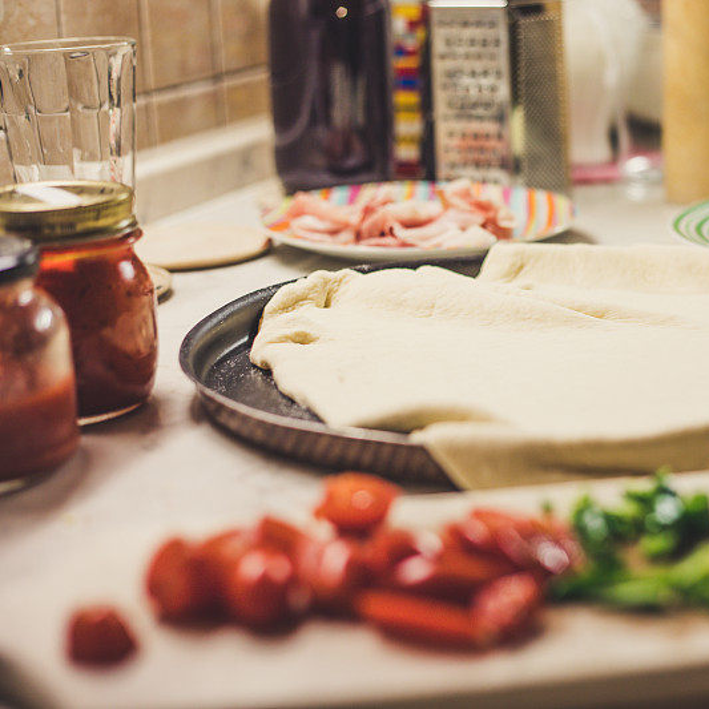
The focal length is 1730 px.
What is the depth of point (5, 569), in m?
0.671
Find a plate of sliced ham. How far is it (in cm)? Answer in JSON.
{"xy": [417, 220], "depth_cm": 103.9}
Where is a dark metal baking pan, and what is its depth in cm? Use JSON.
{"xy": [403, 455], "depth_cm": 71.0}
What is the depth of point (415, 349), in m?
0.812
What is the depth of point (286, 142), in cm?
120.5
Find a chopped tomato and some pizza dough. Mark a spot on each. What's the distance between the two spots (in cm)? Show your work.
Chopped tomato: pixel (421, 619), depth: about 59.8 cm
Pizza dough: pixel (571, 355), depth: about 80.1 cm
Offset in the image plane: about 10.7 cm
Depth offset = 80.1 - 59.8 = 20.3 cm
Straight-line distance = sqrt(offset in the image plane^2 + depth offset^2) = sqrt(10.7^2 + 20.3^2) = 22.9 cm
